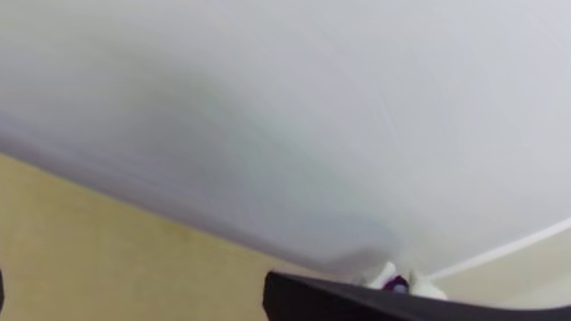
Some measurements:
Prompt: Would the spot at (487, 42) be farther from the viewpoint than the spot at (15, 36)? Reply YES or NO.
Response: YES

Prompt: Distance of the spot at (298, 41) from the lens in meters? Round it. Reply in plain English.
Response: Approximately 0.42 meters.

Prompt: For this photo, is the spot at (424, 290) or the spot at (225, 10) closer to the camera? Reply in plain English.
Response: I'd say the spot at (225, 10).

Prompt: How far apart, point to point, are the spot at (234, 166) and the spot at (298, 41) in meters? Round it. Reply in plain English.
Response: Best guess: 0.22 meters.

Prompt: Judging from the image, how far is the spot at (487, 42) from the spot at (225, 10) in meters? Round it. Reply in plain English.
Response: 0.29 meters

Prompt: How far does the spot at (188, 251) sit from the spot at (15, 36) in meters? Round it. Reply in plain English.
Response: Somewhere around 0.32 meters.

